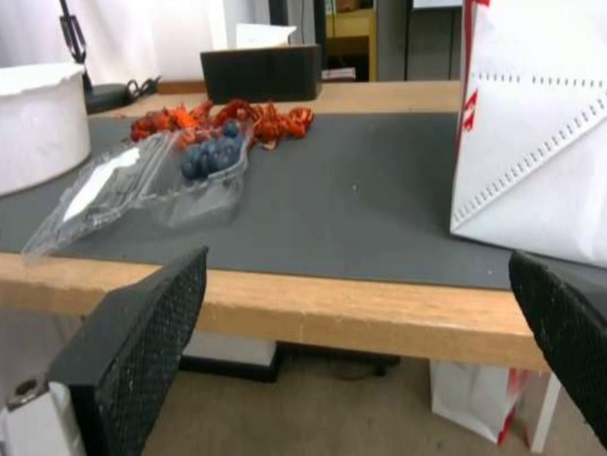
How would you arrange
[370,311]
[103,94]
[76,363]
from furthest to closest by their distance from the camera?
[103,94] > [370,311] > [76,363]

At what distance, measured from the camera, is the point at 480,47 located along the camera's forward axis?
0.247m

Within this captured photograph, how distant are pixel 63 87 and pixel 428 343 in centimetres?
49.5

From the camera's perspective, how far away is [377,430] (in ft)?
3.564

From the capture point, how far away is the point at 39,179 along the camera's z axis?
18.85 inches

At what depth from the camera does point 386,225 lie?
1.072ft

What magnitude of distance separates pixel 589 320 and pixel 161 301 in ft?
0.333

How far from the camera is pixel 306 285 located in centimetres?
27.4

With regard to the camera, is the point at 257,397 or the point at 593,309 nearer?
the point at 593,309

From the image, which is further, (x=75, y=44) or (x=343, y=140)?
(x=75, y=44)

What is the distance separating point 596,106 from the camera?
22.7cm

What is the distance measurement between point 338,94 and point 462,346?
59.2 cm

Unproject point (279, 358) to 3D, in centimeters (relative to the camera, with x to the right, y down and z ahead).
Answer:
(-8.3, 35.2, 130.2)

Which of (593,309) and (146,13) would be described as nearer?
(593,309)

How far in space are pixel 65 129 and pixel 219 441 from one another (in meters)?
0.868

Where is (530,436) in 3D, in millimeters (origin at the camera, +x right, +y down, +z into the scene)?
(650, 446, 978)

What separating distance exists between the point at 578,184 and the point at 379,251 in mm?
146

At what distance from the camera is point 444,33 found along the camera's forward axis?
2.594 m

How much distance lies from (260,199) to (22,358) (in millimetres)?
1132

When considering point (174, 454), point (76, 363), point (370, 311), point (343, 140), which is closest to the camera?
point (76, 363)

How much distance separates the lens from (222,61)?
2.403 feet

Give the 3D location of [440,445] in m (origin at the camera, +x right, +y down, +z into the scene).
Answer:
(0.402, 0.480, 1.027)

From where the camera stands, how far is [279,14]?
0.981 m
